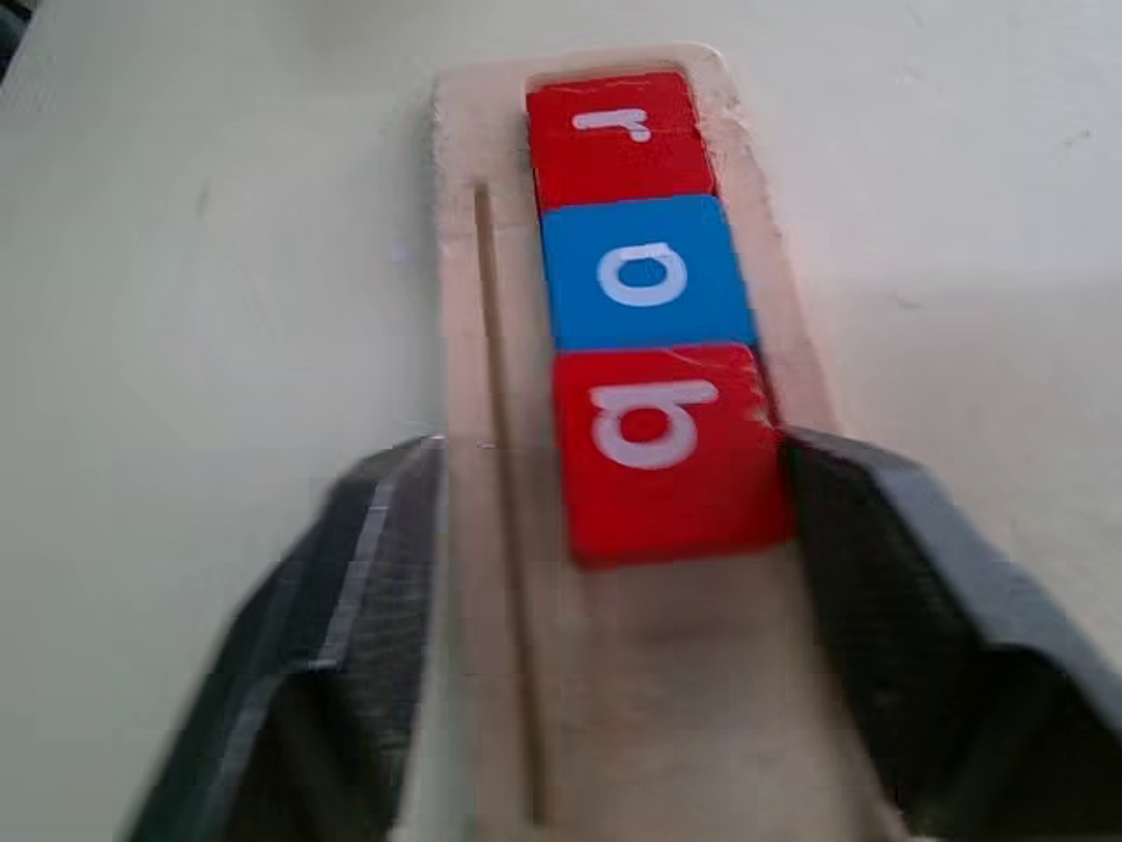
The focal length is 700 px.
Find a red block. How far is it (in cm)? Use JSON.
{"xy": [668, 437], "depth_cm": 9.8}
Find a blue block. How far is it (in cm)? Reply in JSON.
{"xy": [640, 272], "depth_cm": 11.3}
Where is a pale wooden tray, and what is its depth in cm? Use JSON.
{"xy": [653, 702], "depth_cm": 9.3}
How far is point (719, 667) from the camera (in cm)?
9.5
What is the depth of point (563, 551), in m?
0.102
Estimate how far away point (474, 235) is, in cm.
12.8
